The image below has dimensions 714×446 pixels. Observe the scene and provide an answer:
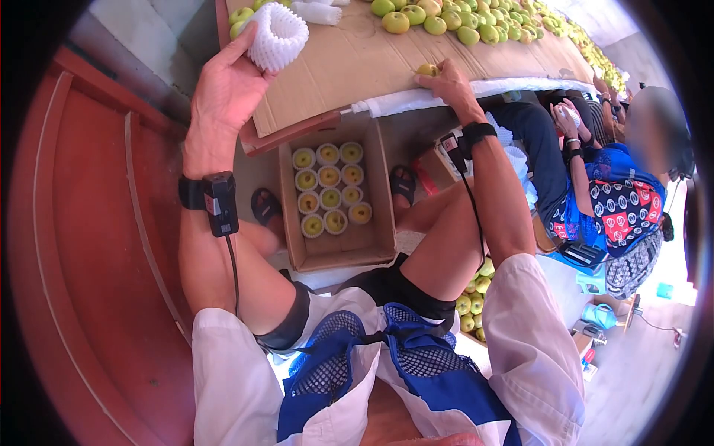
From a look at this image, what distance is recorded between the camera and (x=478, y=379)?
0.196 m

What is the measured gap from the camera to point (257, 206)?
74.5cm

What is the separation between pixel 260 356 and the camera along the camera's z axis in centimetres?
25.5

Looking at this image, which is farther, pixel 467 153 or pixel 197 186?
pixel 467 153

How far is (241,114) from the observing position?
205 millimetres

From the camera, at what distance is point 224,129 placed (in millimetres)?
196

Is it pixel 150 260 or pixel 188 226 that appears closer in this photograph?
pixel 188 226

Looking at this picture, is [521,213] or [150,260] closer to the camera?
[521,213]

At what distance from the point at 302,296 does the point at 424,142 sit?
0.671 metres

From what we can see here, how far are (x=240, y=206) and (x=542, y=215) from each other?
3.621ft

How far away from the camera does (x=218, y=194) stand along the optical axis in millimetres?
189

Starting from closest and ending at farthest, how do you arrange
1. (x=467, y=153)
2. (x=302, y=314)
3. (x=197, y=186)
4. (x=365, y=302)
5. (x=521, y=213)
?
(x=197, y=186) → (x=521, y=213) → (x=467, y=153) → (x=302, y=314) → (x=365, y=302)

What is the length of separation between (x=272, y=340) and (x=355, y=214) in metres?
0.490

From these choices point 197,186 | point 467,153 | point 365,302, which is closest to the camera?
point 197,186

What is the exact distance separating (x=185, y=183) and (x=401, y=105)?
0.392 meters

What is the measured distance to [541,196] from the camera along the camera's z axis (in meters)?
0.539

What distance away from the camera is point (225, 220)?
0.688 ft

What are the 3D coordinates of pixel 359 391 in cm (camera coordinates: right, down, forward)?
(0.4, 13.6, 15.8)

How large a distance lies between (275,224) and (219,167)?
525mm

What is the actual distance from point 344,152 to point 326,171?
0.299 ft

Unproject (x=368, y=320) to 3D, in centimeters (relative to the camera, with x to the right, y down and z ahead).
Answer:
(2.7, 17.6, 42.5)

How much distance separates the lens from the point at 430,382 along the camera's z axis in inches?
8.20

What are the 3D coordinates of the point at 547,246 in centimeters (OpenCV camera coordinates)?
(71.8, 5.6, 62.7)
